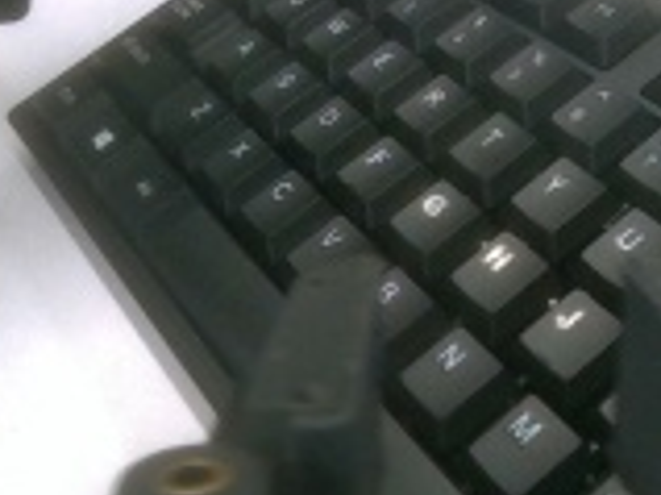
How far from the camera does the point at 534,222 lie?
6.45 inches

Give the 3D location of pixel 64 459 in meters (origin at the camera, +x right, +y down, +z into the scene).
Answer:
(-0.054, 0.044, 0.192)

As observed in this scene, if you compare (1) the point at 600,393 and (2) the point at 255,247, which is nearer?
(1) the point at 600,393

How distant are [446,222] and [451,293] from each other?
15 millimetres

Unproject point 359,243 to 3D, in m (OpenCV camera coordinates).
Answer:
(0.006, -0.001, 0.176)

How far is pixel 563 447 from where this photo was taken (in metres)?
0.136

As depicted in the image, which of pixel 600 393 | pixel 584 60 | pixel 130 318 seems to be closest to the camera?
pixel 600 393

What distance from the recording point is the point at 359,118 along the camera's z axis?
19.5 cm

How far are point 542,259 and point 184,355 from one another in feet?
0.236

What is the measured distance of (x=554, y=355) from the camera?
0.146 m

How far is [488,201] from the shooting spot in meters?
0.174

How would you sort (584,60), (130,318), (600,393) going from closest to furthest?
(600,393) < (584,60) < (130,318)

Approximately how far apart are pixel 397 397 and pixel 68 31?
0.188m

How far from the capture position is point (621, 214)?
16.1cm

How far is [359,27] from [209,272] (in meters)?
0.071

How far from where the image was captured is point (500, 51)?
19.6 cm

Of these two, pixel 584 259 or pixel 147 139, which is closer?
pixel 584 259

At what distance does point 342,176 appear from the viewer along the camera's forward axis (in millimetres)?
187

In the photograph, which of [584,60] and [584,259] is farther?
[584,60]

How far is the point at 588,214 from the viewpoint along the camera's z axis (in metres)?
0.162

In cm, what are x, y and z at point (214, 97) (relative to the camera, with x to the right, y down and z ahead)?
(-2.7, -3.5, 21.7)

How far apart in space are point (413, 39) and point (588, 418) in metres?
0.103

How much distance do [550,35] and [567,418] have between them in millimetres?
92
